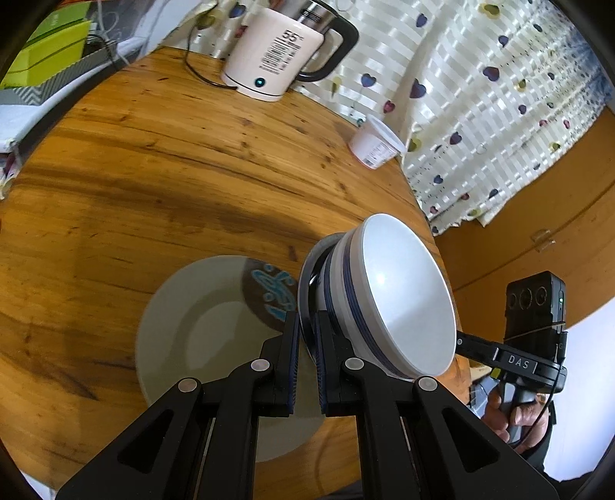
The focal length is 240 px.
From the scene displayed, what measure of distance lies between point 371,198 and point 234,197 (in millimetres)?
277

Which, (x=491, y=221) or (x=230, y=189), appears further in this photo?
(x=491, y=221)

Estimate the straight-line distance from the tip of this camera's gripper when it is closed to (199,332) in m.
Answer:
0.072

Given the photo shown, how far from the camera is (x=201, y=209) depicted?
0.210m

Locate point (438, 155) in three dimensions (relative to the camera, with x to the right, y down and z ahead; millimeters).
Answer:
(549, -427, 801)

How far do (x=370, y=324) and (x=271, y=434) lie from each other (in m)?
0.107

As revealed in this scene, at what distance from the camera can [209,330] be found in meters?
0.144

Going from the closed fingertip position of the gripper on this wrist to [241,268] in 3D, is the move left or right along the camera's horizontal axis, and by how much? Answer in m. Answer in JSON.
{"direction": "left", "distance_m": 0.048}

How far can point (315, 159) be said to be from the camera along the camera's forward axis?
14.70 inches

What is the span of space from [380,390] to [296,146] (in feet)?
1.231

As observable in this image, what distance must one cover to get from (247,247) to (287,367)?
160 mm

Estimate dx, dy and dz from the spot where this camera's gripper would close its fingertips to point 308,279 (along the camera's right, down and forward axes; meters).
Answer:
(0.002, -0.023, 0.005)

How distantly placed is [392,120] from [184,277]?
0.766m

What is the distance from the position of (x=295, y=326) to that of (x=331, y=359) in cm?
2.8

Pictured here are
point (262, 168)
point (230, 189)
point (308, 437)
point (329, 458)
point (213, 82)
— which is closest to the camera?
point (308, 437)

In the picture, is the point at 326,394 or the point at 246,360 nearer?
the point at 326,394

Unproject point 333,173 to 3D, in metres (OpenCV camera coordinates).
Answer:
(0.047, -0.145, 0.383)

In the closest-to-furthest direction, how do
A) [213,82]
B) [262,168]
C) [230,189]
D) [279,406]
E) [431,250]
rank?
1. [279,406]
2. [230,189]
3. [262,168]
4. [213,82]
5. [431,250]

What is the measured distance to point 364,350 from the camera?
4.33 inches

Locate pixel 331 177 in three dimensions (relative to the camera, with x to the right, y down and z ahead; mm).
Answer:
(43, -134, 374)

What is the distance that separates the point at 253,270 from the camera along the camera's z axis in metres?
0.177

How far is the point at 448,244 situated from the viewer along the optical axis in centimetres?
106.0

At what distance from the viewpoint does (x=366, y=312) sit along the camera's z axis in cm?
10.6

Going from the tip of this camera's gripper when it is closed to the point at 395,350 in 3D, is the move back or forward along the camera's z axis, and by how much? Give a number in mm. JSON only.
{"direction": "back", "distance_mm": 27}

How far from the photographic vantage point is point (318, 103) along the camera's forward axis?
0.552m

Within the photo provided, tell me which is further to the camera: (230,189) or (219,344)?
(230,189)

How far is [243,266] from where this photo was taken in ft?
0.567
